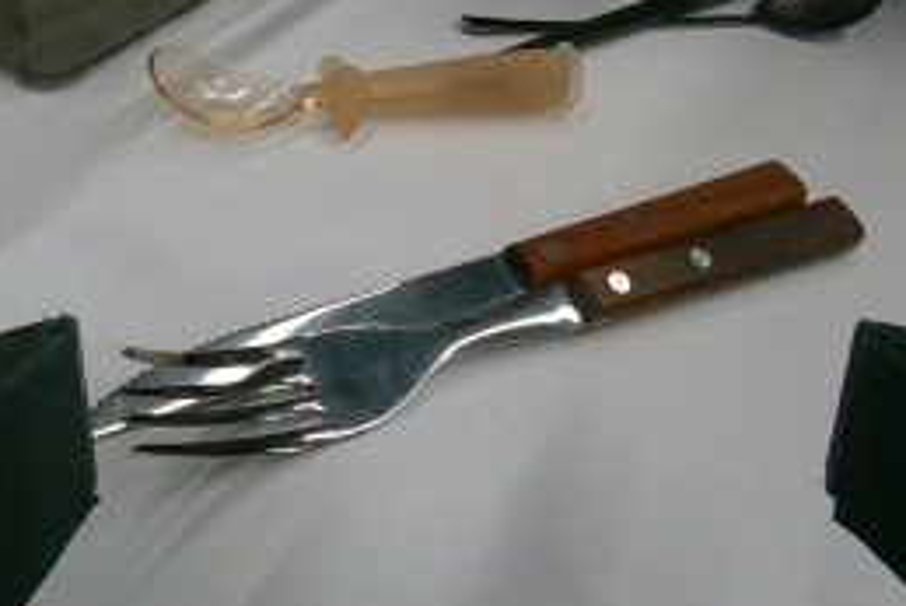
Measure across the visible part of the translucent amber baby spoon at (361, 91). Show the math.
Physical size ≈ 12.6 cm
Endpoints: (162, 93), (579, 89)
Apparent size = √((579 - 162)² + (93 - 89)²) = 417 px
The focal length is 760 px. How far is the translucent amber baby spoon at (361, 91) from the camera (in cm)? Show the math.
Depth = focal length × physical size / apparent size = 760 × 12.6 / 417 = 23.0 cm
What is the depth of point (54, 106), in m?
0.211
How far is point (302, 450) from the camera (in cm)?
15.2
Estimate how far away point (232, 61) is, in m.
0.237
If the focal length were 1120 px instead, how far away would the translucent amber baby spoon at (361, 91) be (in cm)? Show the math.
Depth = focal length × physical size / apparent size = 1120 × 12.6 / 417 = 33.8 cm
